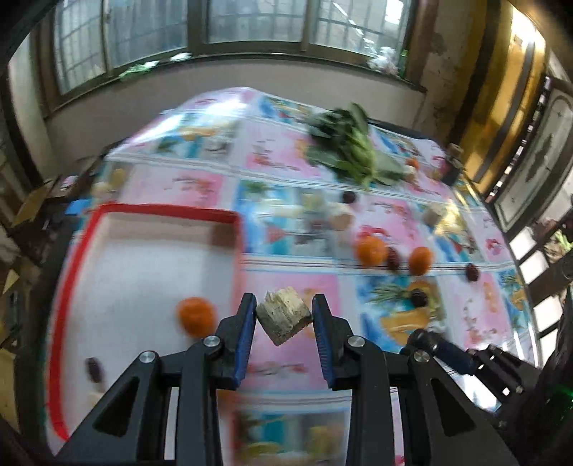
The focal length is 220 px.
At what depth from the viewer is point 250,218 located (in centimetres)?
26.5

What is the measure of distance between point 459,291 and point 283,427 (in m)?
0.268

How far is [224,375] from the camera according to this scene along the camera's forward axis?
0.064 meters

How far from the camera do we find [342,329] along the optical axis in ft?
0.281

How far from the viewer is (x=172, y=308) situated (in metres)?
0.184

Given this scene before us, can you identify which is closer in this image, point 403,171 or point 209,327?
point 209,327

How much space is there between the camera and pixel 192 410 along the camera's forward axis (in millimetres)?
43

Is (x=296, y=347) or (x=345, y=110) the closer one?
(x=296, y=347)

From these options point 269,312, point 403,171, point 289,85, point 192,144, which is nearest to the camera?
point 269,312

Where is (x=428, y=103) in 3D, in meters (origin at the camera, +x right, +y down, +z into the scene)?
(0.881, -0.847, 0.933)

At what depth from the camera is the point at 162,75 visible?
30.86 inches

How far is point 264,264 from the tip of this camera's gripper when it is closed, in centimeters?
10.2

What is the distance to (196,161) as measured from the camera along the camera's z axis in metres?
0.286

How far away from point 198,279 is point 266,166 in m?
0.196

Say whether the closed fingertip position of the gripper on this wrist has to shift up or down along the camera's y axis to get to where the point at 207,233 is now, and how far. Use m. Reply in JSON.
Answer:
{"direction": "up", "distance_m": 0.045}

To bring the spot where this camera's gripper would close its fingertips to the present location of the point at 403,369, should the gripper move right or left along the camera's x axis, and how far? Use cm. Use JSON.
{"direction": "right", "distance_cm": 4.2}

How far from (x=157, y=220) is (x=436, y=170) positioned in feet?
1.686

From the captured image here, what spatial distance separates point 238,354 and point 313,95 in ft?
4.032

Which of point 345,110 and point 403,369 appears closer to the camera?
point 403,369

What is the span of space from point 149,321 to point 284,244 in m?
0.165

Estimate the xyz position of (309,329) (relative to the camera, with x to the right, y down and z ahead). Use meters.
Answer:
(0.023, 0.080, 0.192)

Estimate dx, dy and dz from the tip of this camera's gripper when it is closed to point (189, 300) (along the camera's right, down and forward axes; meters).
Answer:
(-0.078, 0.014, 0.035)

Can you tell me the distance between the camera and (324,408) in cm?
14.8

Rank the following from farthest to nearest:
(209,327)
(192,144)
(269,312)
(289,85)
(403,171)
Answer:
(289,85), (403,171), (192,144), (209,327), (269,312)

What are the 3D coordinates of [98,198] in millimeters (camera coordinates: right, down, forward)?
(-263, -63, 227)

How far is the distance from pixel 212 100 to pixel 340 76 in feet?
2.924

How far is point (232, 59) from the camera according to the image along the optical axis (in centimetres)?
79.3
